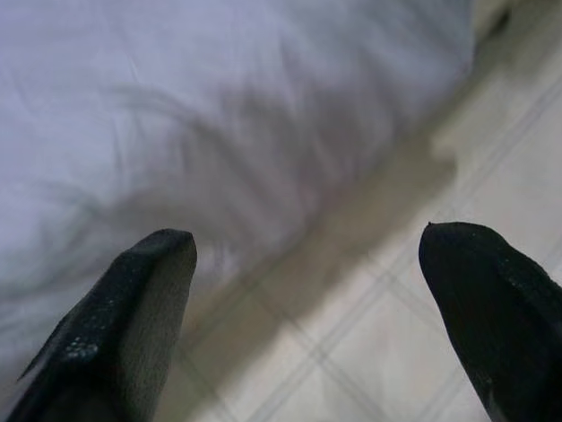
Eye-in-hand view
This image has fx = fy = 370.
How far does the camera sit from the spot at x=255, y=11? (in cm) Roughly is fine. Roughly 33 centimetres from the viewpoint.
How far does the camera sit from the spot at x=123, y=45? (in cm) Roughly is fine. Roughly 32 centimetres from the viewpoint.
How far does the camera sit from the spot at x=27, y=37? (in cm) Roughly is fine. Roughly 34 centimetres from the viewpoint.
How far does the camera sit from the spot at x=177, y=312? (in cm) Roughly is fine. Roughly 9 centimetres from the viewpoint.
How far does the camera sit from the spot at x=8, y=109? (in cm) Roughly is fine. Roughly 31 centimetres from the viewpoint.
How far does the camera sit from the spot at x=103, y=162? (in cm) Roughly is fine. Roughly 30 centimetres from the viewpoint.
